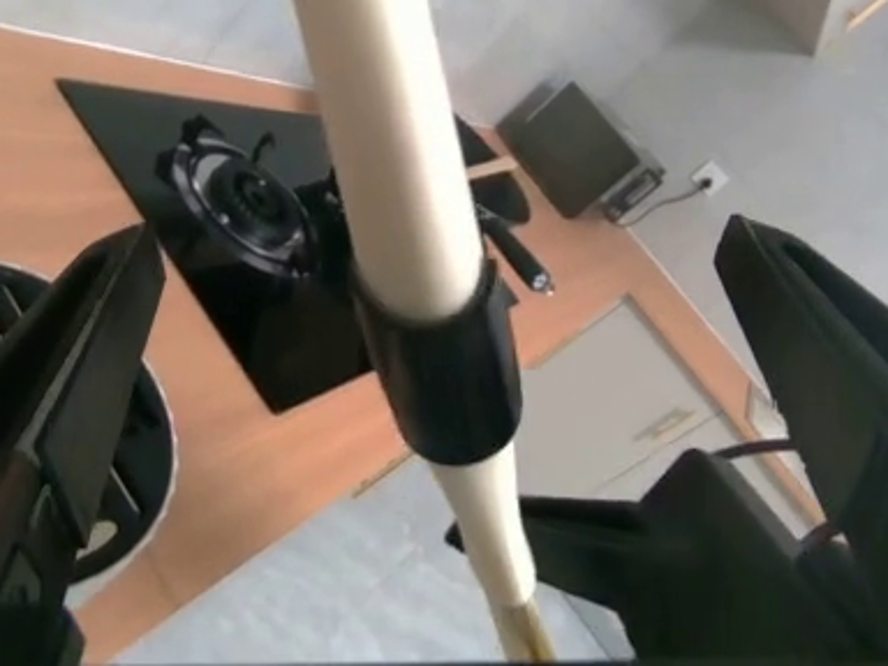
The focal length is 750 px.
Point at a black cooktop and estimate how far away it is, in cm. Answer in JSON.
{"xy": [280, 315], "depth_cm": 78.5}
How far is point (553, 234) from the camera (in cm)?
172.0
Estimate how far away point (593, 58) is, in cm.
195.5
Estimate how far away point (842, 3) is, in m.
1.798
